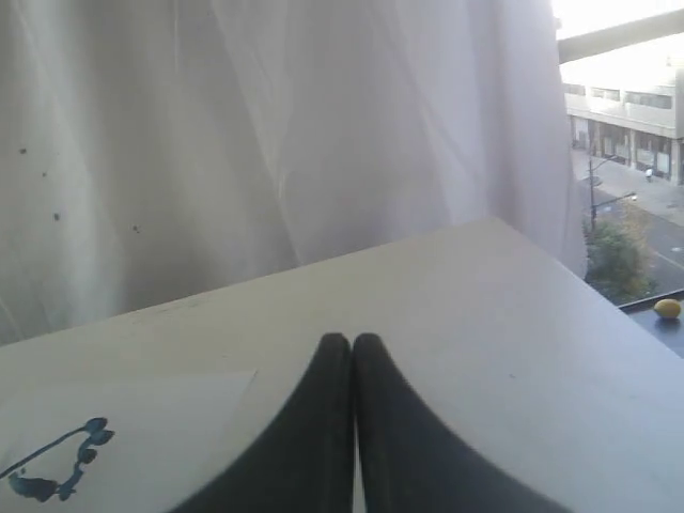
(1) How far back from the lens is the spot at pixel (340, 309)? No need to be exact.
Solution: ~0.61 metres.
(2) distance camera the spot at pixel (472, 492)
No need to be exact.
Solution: ~0.06 metres.
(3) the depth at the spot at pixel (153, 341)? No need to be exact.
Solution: ~0.65 metres.
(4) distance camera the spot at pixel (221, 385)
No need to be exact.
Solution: ~0.52 metres.
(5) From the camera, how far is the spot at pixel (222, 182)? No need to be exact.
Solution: ~0.79 metres.
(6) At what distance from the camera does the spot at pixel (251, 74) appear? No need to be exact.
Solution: ~0.74 metres.
